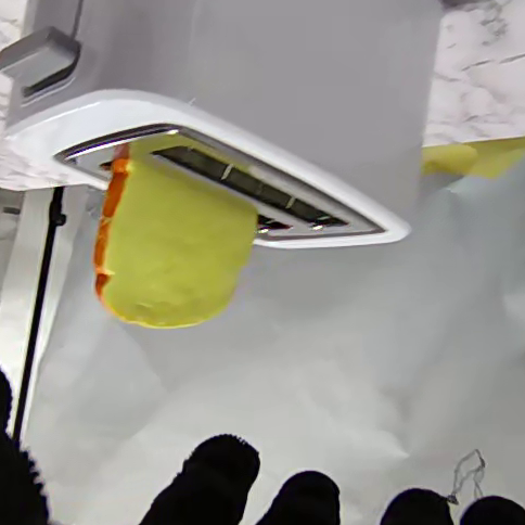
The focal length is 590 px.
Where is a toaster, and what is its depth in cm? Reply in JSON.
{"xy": [235, 7], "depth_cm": 23.5}
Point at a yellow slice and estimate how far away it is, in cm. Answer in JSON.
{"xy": [178, 229], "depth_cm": 33.6}
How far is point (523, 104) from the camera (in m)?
0.511
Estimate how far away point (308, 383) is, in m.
0.913
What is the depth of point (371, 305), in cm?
90.4
